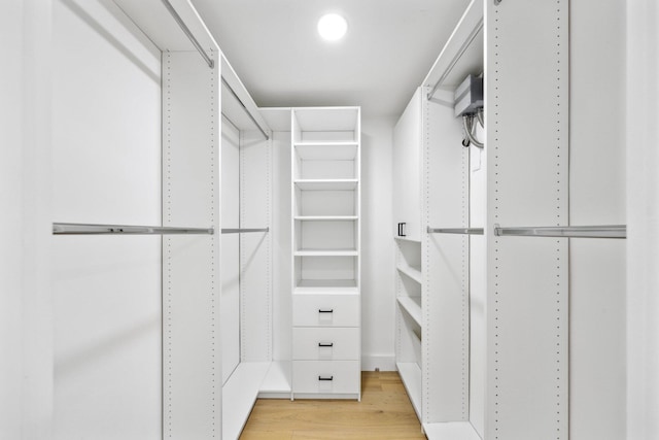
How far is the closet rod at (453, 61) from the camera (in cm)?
149.4
